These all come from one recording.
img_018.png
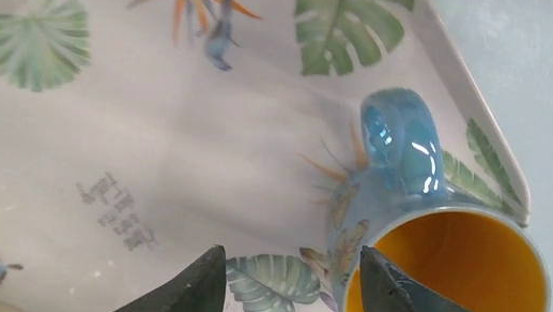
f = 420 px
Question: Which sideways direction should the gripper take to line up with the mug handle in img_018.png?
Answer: Right

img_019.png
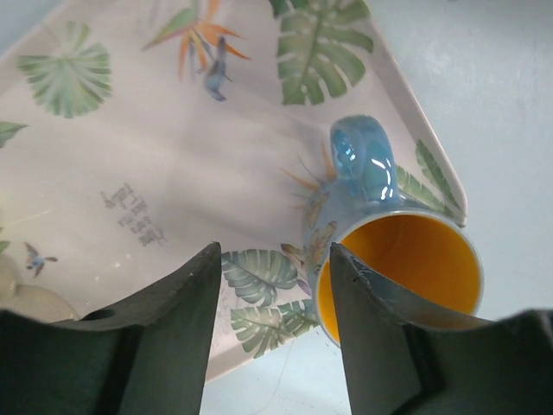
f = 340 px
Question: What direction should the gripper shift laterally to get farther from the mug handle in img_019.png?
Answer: Left

